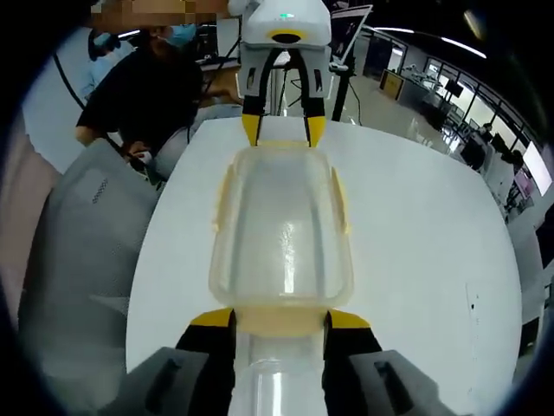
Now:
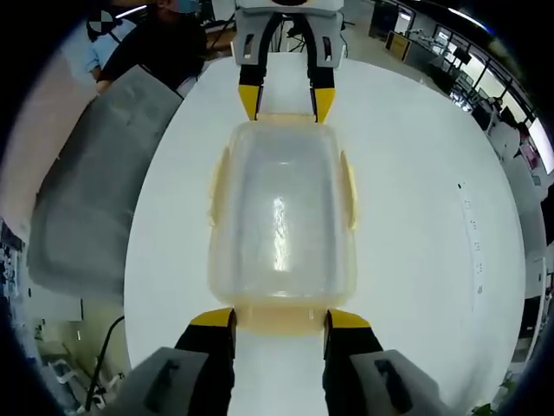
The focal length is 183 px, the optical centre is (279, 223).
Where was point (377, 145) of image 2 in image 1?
[403, 296]
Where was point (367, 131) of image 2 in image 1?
[394, 276]
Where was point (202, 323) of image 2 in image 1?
on the gripper
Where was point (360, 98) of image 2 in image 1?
[387, 210]
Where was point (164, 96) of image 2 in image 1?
[137, 186]
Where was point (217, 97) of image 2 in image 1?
[203, 206]
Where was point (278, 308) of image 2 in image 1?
moved
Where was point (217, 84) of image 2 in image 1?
[203, 175]
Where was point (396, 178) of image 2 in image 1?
[414, 336]
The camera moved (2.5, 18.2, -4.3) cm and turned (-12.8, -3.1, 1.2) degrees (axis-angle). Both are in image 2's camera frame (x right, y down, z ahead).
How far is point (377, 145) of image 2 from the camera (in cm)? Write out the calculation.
Same point in image 1: (403, 296)
Lens distortion: too large to triangulate
Depth by eye ~ 24.7 cm
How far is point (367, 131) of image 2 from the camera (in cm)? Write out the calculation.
Same point in image 1: (394, 276)
Lens distortion: too large to triangulate
Depth by eye ~ 25.8 cm
